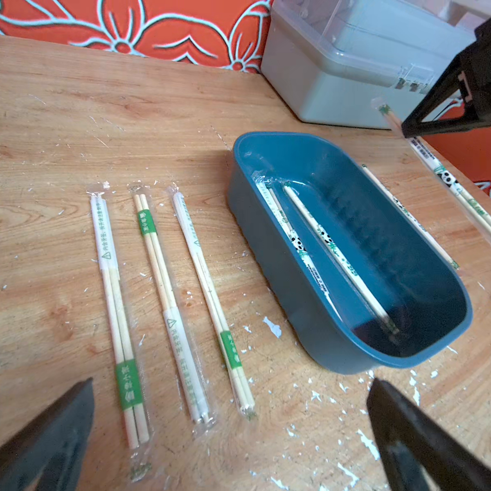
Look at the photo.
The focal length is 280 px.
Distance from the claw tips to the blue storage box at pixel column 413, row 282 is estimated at 267 millimetres.
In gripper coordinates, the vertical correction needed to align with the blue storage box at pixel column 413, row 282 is 76 millimetres down.
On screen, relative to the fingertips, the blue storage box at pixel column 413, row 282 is higher.
